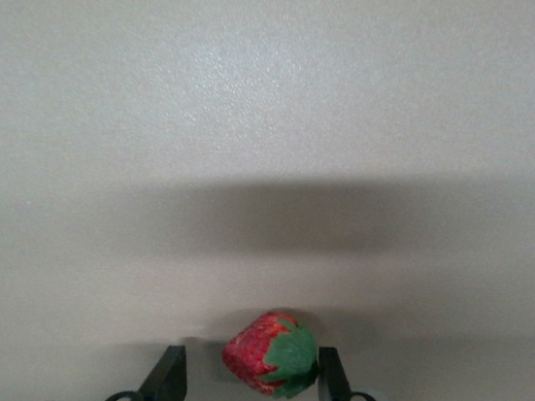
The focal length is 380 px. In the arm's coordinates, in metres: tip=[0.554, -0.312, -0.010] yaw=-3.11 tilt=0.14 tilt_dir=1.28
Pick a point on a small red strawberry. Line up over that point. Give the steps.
Small red strawberry: pixel (270, 355)
Where the gripper would land: (251, 365)
Offset right in the image ~ 0.010 m
Offset up in the image ~ 0.020 m
Image right, in the arm's axes = (cos(yaw), sin(yaw)) = (cos(-3.11), sin(-3.11)) = (-1.000, -0.032)
Image up, in the arm's axes = (-sin(yaw), cos(yaw)) = (0.032, -1.000)
Move = offset right * image right + offset up * image up = 0.010 * (-1.000, -0.032) + 0.020 * (0.032, -1.000) = (-0.009, -0.020) m
Goal = tip + move = (0.554, -0.312) + (-0.009, -0.020) = (0.545, -0.332) m
Distance to move = sqrt((-0.009)**2 + (-0.020)**2) = 0.022 m
Lined up before the move (within 0.02 m)? 0.022 >= 0.02, so no
